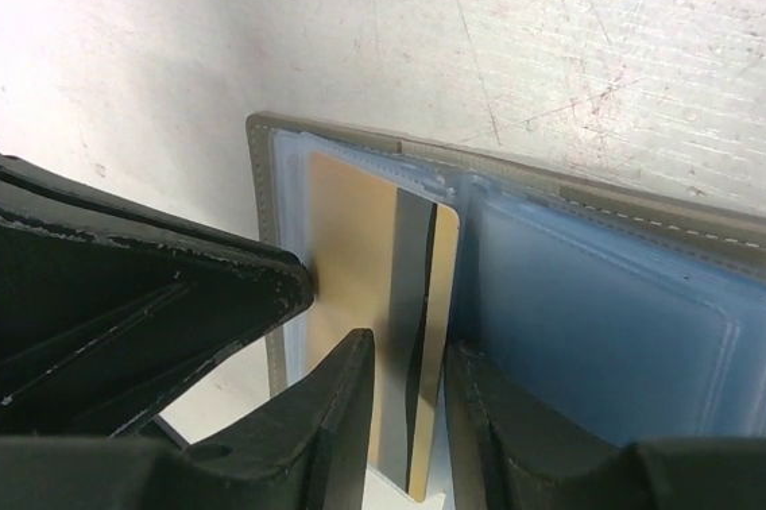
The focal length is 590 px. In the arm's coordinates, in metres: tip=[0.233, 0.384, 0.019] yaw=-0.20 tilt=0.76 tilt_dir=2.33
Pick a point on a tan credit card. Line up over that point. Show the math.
Tan credit card: pixel (383, 232)
Where the gripper would land: (408, 343)
Error right in the picture ~ -0.009 m
Error up in the picture ~ 0.027 m
Picture right, in the arm's axes = (cos(yaw), sin(yaw)) = (cos(-0.20), sin(-0.20)) = (0.980, -0.199)
Picture up, in the arm's axes = (-sin(yaw), cos(yaw)) = (0.199, 0.980)
Move = error right * picture right + error up * picture up = -0.009 * (0.980, -0.199) + 0.027 * (0.199, 0.980) = (-0.003, 0.028) m
Target = tip + move = (0.233, 0.384) + (-0.003, 0.028) = (0.230, 0.412) m
Length of the move = sqrt((-0.003)**2 + 0.028**2) = 0.028 m
Lined up before moving (within 0.02 m)? 0.028 >= 0.02, so no
